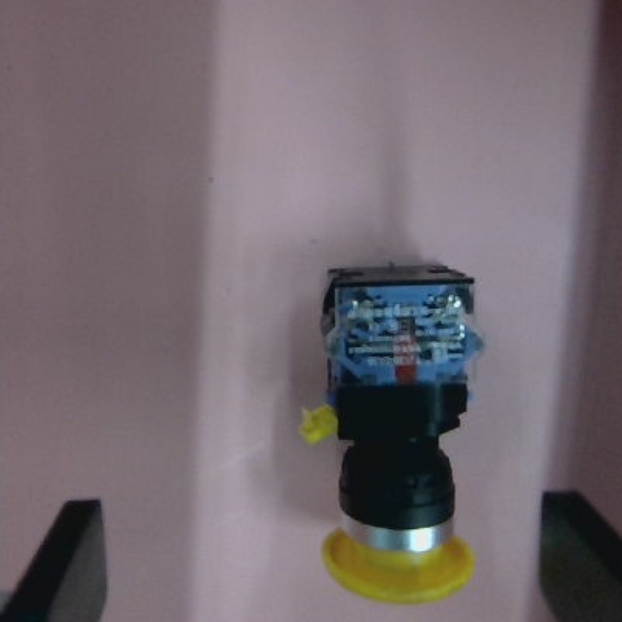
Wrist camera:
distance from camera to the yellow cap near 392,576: 174 mm
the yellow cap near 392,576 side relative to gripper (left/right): right
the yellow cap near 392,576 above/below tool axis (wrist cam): down by 22 mm
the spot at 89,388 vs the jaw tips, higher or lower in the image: higher
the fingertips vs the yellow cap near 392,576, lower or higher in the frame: higher
